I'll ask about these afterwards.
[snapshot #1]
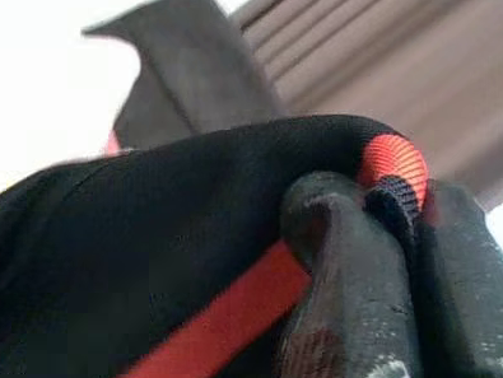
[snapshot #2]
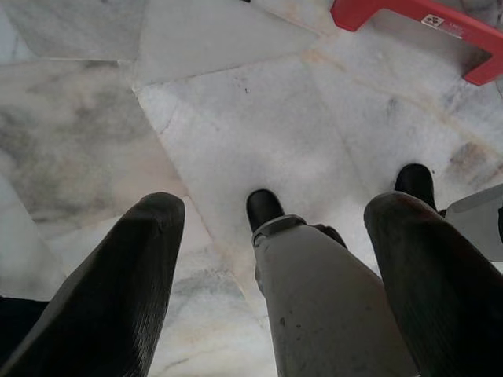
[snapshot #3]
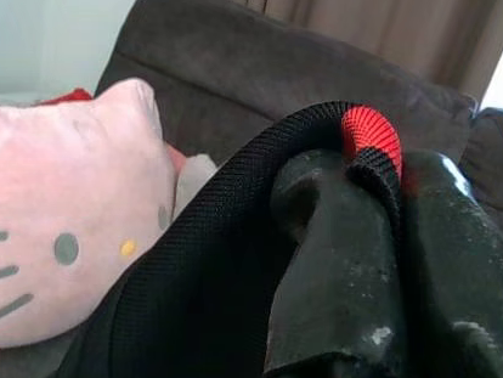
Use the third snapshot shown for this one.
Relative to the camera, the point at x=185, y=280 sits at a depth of 3.9 in.
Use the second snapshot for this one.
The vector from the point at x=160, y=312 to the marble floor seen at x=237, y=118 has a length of 22.0 in.
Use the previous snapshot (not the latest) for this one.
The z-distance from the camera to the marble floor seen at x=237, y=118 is 24.3 in.
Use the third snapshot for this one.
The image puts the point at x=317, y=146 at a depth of 3.9 in.
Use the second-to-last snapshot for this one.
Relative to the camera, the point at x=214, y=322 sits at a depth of 25.8 in.
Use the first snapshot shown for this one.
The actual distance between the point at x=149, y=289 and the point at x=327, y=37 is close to 41.4 in.
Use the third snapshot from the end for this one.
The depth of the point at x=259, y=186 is 4.4 in.
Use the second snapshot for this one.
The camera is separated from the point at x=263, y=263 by 8.3 in.
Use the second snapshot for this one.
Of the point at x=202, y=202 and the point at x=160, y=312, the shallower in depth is the point at x=160, y=312.
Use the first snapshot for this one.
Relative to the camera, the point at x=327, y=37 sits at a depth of 43.1 in.
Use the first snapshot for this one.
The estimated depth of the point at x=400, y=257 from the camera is 2.7 in.
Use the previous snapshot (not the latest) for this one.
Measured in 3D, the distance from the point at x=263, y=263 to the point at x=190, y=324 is 20.5 in.
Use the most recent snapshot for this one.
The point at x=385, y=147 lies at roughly 3.2 in from the camera.
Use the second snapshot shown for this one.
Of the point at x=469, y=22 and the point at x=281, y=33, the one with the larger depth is the point at x=281, y=33.
